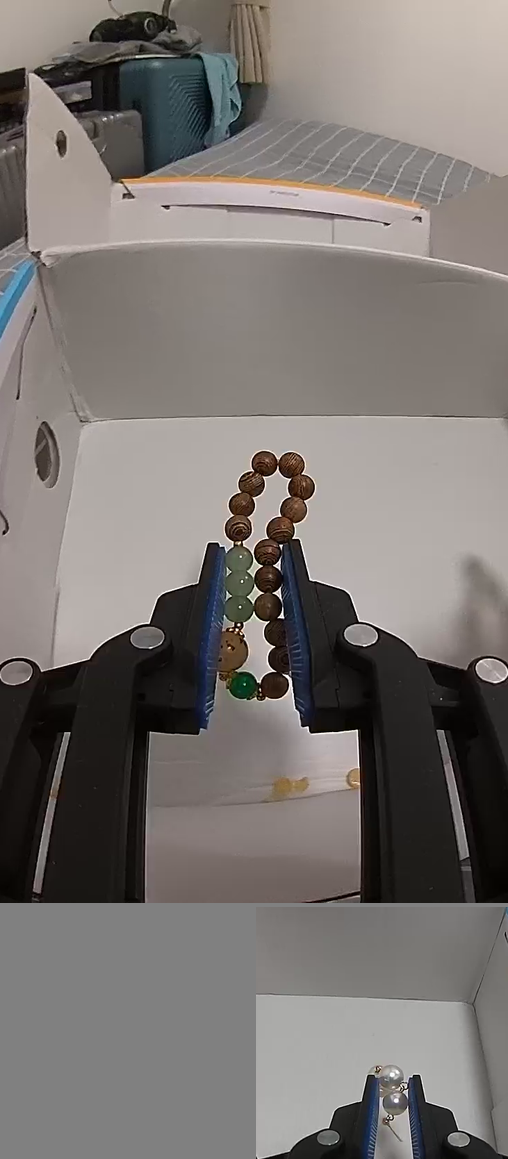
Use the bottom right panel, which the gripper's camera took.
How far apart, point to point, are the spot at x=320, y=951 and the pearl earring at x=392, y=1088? Approximately 14.8 cm
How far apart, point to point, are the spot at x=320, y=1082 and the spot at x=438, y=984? Approximately 13.4 cm
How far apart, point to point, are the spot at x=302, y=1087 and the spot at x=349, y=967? Approximately 11.0 cm
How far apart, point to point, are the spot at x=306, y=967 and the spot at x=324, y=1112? Approximately 12.7 cm
